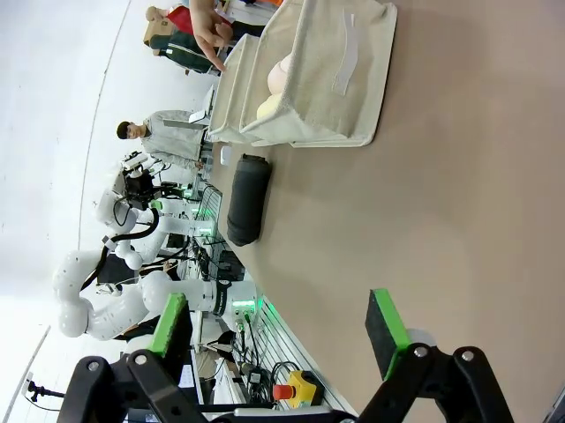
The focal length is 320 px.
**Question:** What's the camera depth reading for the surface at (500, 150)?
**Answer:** 8.8 inches

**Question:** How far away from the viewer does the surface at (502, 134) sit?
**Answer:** 8.7 inches

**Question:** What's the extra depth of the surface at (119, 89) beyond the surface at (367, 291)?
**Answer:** 138.4 inches

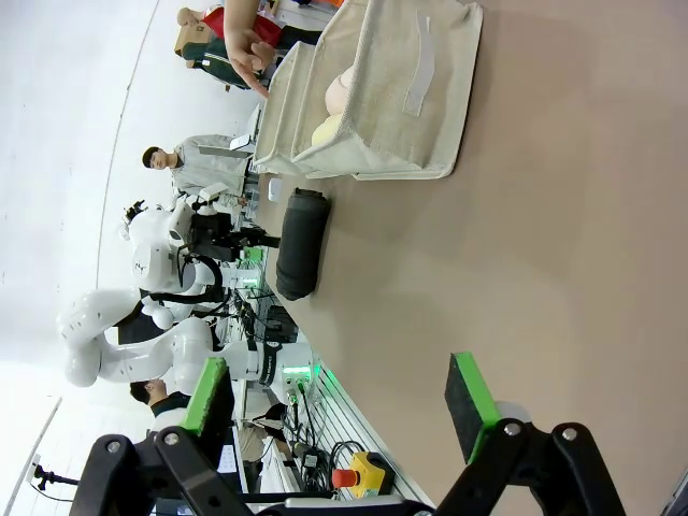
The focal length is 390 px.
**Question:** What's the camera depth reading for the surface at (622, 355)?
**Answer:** 7.8 inches

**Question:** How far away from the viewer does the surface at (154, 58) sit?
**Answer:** 148.8 inches

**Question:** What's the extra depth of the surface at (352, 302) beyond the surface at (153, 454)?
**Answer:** 19.2 inches

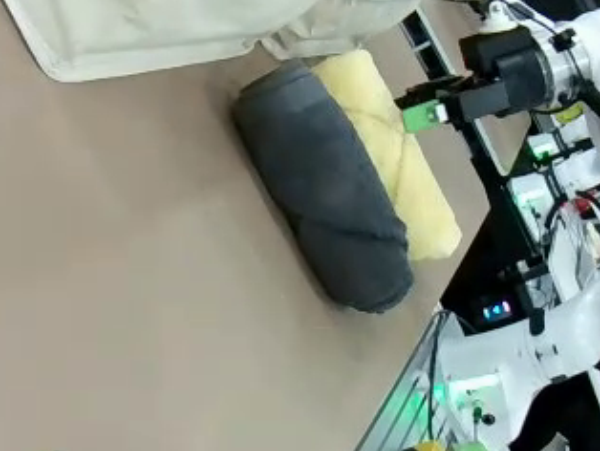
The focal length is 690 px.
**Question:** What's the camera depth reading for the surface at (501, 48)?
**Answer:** 26.2 inches

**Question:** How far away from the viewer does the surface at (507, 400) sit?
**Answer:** 40.6 inches

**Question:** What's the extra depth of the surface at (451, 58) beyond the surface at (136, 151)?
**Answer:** 68.6 inches

